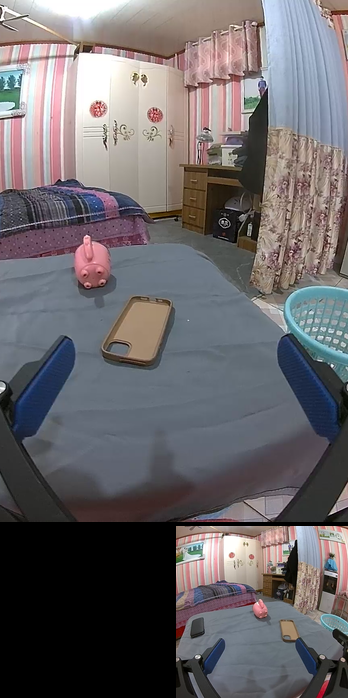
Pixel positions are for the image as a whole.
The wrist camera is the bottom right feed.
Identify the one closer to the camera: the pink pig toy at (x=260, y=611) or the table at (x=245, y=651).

the table

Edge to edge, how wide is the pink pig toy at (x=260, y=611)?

about 7.6 cm

